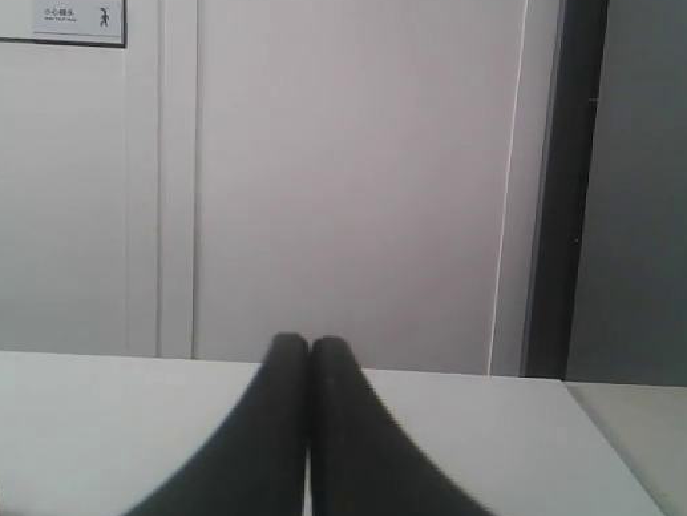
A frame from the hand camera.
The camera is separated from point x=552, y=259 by 105.2 cm.
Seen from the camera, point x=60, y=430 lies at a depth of 61.3 cm.
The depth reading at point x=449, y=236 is 107.9 cm.
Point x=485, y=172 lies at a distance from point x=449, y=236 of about 11.8 cm.
